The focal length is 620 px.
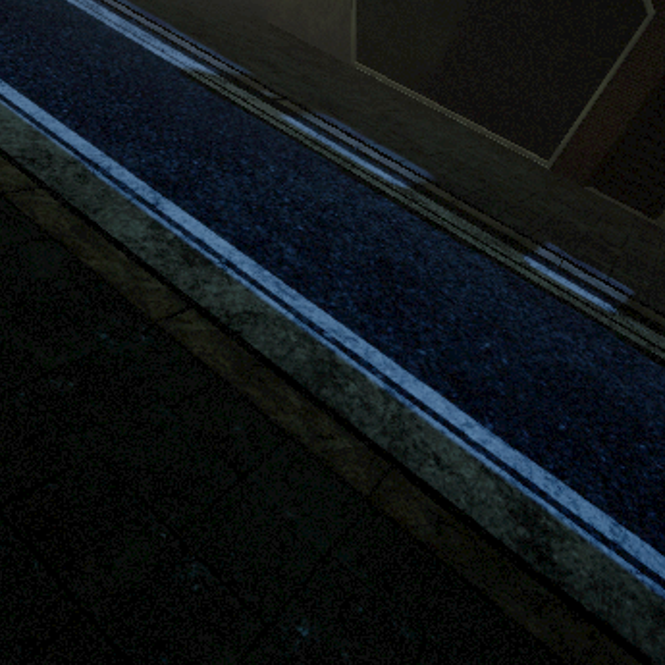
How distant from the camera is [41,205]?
324cm

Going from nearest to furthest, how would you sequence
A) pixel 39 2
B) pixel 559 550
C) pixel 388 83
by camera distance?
pixel 559 550, pixel 39 2, pixel 388 83

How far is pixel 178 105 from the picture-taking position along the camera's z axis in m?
5.78

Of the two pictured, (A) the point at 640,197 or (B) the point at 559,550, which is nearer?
(B) the point at 559,550

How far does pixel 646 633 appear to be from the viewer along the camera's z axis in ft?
9.35

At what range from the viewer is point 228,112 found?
6.27 meters

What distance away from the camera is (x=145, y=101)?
547 cm

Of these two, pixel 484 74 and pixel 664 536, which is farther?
pixel 484 74

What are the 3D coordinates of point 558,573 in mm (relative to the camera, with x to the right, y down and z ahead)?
(931, 1023, 2897)

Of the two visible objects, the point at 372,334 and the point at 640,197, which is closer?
the point at 372,334

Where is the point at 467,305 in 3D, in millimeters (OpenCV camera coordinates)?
(957, -215, 4818)

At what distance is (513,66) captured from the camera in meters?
10.9

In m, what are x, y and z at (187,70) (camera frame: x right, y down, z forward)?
(-1.72, -3.11, 6.98)

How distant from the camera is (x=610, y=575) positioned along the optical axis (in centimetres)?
301

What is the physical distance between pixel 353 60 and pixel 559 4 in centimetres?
352

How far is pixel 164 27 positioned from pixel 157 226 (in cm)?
582

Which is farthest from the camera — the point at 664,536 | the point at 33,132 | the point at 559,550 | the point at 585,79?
the point at 585,79

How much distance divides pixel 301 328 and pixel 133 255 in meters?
1.04

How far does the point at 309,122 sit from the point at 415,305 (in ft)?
12.5

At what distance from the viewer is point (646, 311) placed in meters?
6.59

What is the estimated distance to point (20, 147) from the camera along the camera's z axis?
3.74 meters

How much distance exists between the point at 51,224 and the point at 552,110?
974cm

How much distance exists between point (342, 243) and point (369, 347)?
133 centimetres
